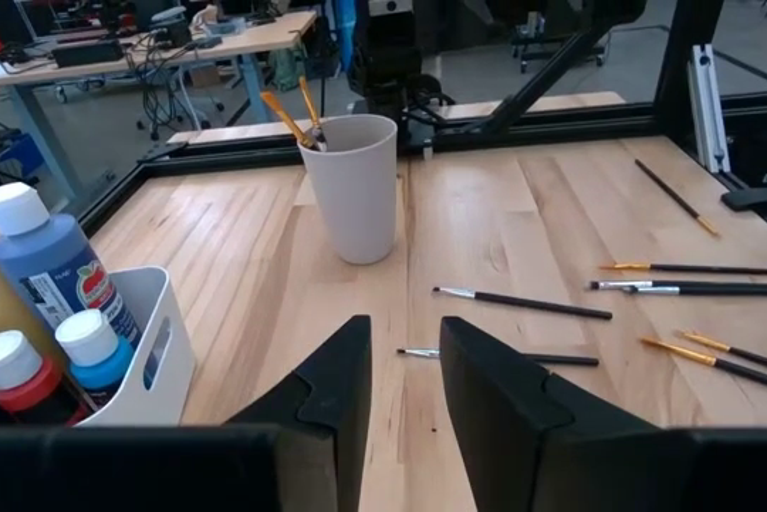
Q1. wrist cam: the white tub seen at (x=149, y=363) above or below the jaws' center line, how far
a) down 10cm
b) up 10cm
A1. a

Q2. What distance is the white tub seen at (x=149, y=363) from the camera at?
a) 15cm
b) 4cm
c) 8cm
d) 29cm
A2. d

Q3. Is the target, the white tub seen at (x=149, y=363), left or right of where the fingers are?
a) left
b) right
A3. a

